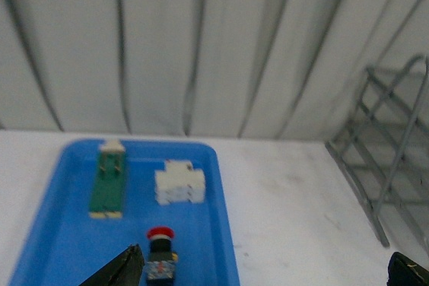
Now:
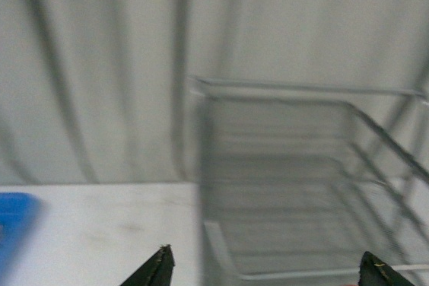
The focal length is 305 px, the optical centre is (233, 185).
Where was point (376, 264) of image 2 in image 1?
on the gripper
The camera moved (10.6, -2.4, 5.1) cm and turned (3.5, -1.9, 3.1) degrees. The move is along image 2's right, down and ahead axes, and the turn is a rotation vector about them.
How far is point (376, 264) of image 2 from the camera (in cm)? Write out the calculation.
In image 1: it moves with the camera, so can't triangulate
Depth by eye ≈ 8.9 cm
